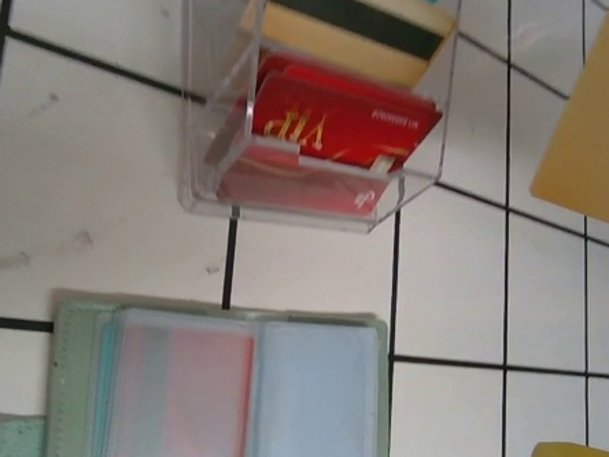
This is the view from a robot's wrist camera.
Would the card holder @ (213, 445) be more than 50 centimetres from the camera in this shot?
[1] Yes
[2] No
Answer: [2] No
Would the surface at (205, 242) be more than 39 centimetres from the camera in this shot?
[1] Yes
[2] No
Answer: [2] No
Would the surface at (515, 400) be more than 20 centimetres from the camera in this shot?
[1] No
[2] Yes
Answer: [2] Yes
